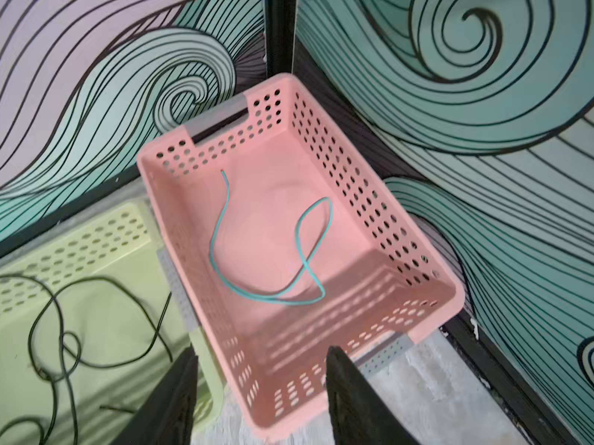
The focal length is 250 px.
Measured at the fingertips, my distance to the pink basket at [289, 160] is thirty centimetres.
